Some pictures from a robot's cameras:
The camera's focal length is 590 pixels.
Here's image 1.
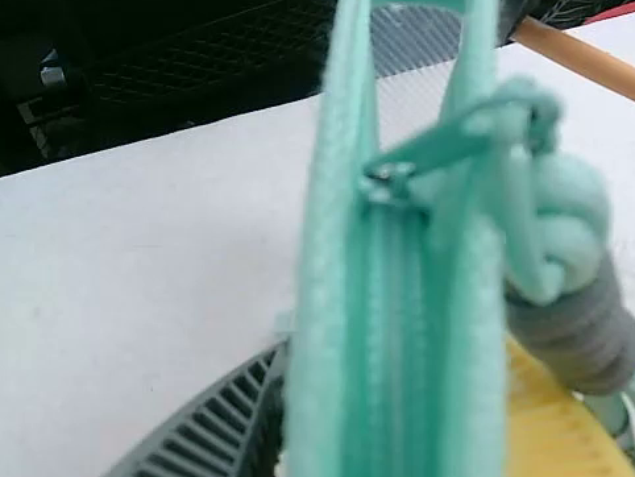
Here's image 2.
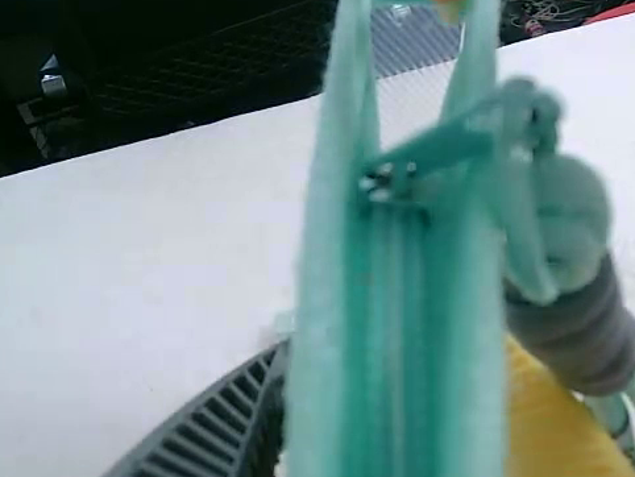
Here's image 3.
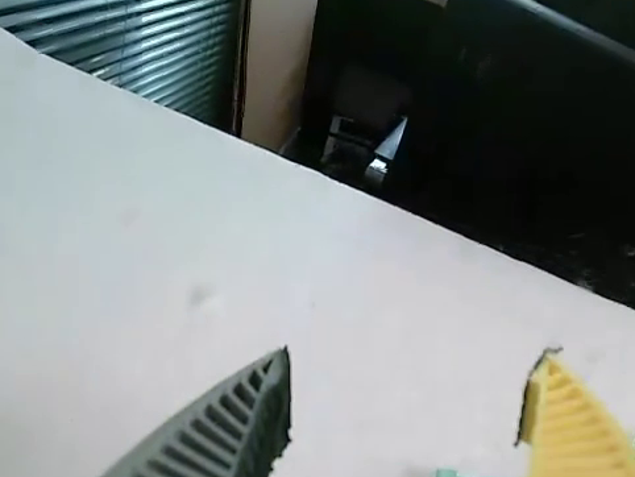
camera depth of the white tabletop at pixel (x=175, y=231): 403 mm
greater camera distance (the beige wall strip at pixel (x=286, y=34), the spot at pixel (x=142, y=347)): the beige wall strip at pixel (x=286, y=34)
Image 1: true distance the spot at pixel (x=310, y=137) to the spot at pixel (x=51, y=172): 195 mm
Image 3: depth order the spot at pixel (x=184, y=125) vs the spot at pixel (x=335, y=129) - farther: the spot at pixel (x=335, y=129)
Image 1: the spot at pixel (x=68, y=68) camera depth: 717 mm
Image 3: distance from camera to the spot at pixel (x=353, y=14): 1429 mm
